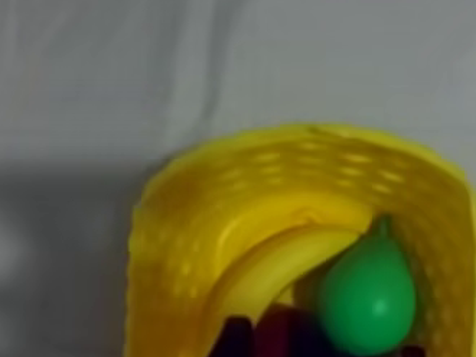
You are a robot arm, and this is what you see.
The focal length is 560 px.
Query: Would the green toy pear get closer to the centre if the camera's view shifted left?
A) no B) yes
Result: A
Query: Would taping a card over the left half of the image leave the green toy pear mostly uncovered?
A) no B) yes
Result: B
